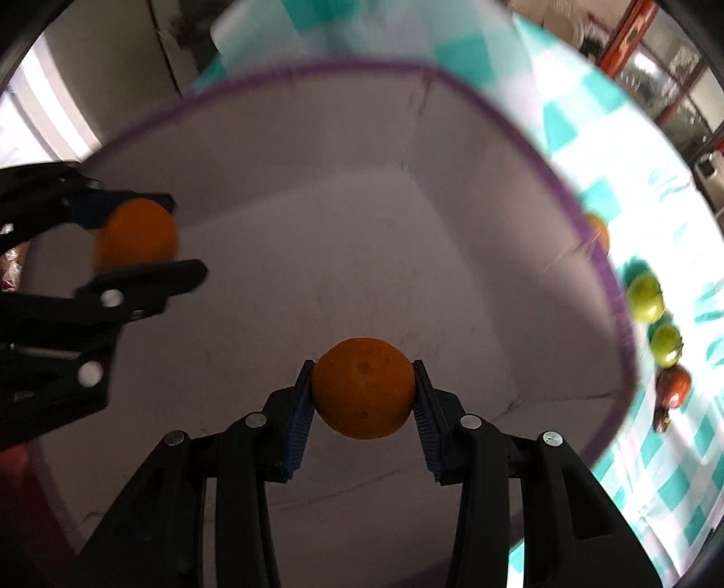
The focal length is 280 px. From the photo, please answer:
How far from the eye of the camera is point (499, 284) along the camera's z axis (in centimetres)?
18.8

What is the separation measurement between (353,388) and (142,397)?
181 mm

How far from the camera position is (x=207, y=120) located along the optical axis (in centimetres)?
12.3

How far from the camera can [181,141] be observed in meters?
0.124

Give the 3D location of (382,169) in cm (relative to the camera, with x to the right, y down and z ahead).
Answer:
(1.7, -11.8, 23.2)

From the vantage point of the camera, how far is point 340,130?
176 millimetres

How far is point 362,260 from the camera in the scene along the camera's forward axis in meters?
0.204

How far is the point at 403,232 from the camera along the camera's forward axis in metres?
0.215

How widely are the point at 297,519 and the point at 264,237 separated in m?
0.209

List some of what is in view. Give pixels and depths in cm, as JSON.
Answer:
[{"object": "orange fruit", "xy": [598, 233], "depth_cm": 10.4}, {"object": "box", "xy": [602, 281], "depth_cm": 10.8}]

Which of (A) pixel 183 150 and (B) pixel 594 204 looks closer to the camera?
(A) pixel 183 150

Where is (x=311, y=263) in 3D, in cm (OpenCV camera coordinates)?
(-3.8, -2.7, 20.0)

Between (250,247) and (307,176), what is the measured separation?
0.242 feet

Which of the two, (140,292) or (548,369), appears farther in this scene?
(548,369)

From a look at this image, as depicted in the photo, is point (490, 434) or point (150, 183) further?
point (150, 183)

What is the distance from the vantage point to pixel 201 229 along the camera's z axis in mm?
197

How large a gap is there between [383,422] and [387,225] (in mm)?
162

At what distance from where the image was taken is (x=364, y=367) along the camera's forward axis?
95 mm
